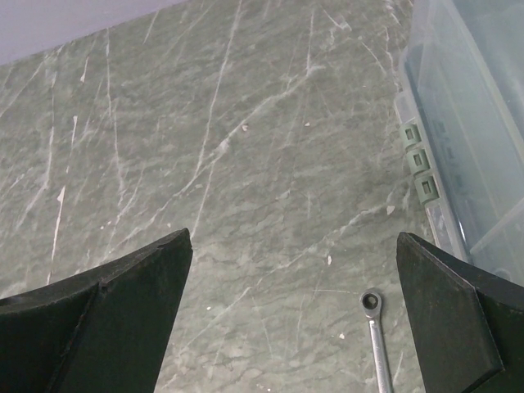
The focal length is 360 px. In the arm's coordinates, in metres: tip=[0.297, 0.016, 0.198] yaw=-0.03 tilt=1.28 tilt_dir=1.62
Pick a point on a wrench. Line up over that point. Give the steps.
Wrench: pixel (369, 299)
Spot straight below the gripper: (360, 294)
Gap right in the image ≈ 0.007 m
Gap up in the image ≈ -0.005 m
Image right, in the arm's axes = (cos(yaw), sin(yaw)) = (cos(-0.03), sin(-0.03)) = (1.000, -0.030)
Image up, in the arm's axes = (-sin(yaw), cos(yaw)) = (0.030, 1.000)
Move = gap right · image right + gap up · image up = 0.007 · (1.000, -0.030) + (-0.005) · (0.030, 1.000) = (0.007, -0.005) m
Goal = tip + move = (0.297, 0.016) + (0.007, -0.005) = (0.304, 0.011) m
Length of the move = √(0.007² + (-0.005)²) = 0.009 m
Lined up to begin with (within 0.02 m)? 0.009 < 0.02, so yes
